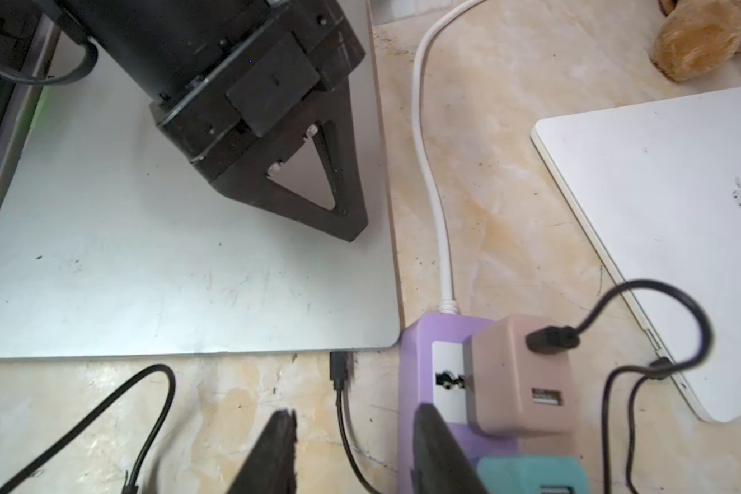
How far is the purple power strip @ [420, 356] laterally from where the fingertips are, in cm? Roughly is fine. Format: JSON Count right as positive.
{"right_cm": 3}
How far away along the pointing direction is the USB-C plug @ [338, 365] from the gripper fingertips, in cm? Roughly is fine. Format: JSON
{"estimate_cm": 8}
